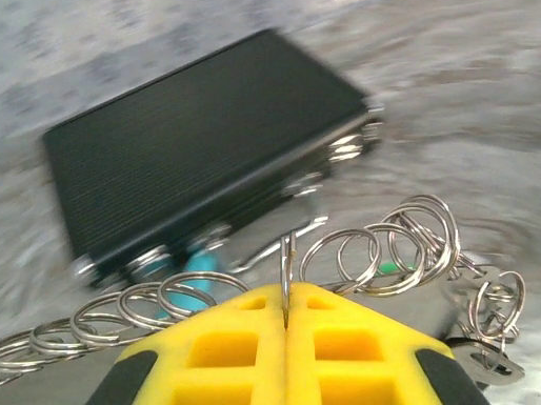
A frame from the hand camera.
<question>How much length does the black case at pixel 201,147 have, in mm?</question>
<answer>~284 millimeters</answer>
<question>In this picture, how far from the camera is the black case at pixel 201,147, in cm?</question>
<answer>~37.8 centimeters</answer>
